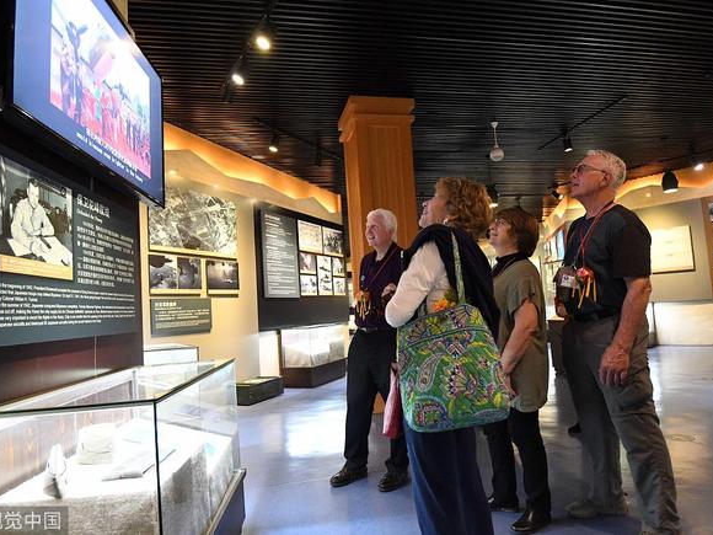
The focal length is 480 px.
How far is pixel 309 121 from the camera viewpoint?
5.84 meters

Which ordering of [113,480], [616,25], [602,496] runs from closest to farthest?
1. [113,480]
2. [602,496]
3. [616,25]

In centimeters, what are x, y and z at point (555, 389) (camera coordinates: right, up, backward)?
(225, -138, -550)

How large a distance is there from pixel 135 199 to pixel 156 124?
43 cm

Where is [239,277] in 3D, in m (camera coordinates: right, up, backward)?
(-1.54, -0.13, -6.30)

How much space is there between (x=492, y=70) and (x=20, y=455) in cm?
495

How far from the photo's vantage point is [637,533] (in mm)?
1935

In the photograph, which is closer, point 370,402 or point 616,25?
point 370,402

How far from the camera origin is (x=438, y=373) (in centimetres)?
140

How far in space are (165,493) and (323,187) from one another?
8.09m

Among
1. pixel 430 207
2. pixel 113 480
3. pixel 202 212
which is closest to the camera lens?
pixel 113 480

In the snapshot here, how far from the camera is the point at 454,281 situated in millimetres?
1498

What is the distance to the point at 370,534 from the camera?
205cm

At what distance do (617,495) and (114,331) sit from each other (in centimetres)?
227

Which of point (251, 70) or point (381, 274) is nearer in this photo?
point (381, 274)

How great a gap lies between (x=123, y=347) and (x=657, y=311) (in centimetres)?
1032

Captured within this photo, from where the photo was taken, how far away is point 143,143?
2313 millimetres

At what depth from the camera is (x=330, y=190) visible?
9.27m

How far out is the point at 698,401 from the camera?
4.27 m

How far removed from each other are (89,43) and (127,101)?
0.38 meters

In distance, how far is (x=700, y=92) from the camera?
18.7 ft

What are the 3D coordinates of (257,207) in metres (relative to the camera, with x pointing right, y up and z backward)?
(-1.38, 0.84, -6.71)

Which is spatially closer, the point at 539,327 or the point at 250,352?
the point at 539,327
